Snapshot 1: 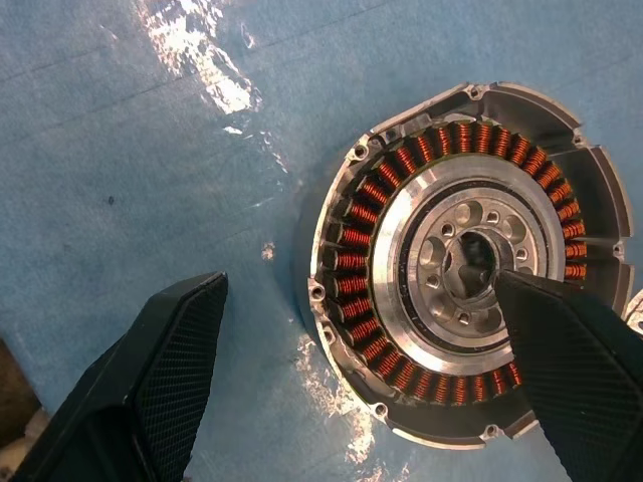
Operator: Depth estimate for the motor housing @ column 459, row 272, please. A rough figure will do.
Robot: 11 cm
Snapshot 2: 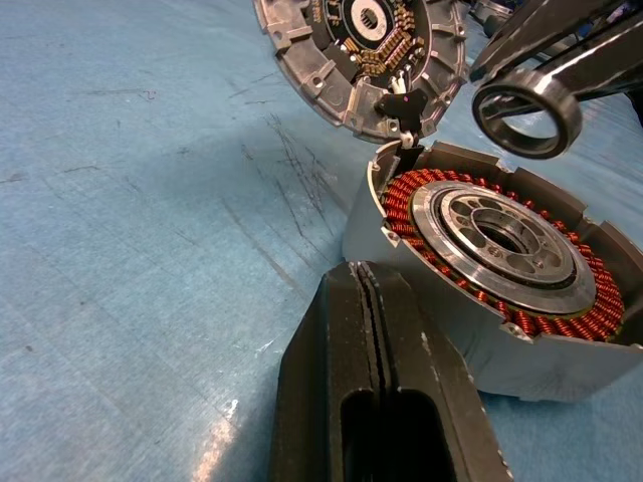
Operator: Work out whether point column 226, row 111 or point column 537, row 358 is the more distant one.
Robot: point column 226, row 111
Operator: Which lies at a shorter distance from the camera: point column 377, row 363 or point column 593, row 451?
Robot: point column 377, row 363
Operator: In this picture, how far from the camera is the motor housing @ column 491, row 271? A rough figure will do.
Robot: 10 cm
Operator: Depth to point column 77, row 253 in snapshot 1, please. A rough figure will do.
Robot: 10 cm
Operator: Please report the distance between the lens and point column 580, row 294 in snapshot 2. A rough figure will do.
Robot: 11 cm
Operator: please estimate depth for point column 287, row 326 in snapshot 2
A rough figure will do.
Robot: 10 cm
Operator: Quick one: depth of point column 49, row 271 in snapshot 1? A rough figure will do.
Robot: 10 cm
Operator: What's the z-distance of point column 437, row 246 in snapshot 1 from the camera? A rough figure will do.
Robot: 11 cm
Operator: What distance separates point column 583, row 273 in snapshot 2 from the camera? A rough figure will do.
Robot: 11 cm
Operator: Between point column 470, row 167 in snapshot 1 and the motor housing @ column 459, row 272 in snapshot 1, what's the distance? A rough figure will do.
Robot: 3 cm
